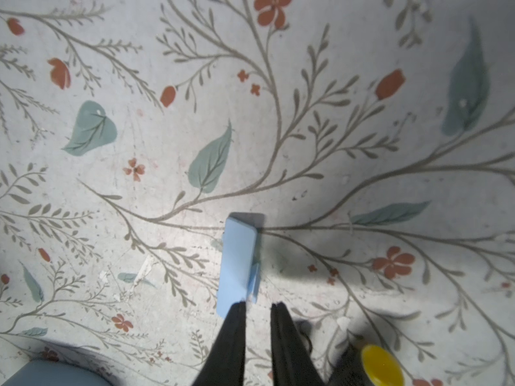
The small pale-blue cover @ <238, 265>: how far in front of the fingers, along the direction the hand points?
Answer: 2 cm
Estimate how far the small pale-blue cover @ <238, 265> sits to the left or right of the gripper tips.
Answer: 1 cm left
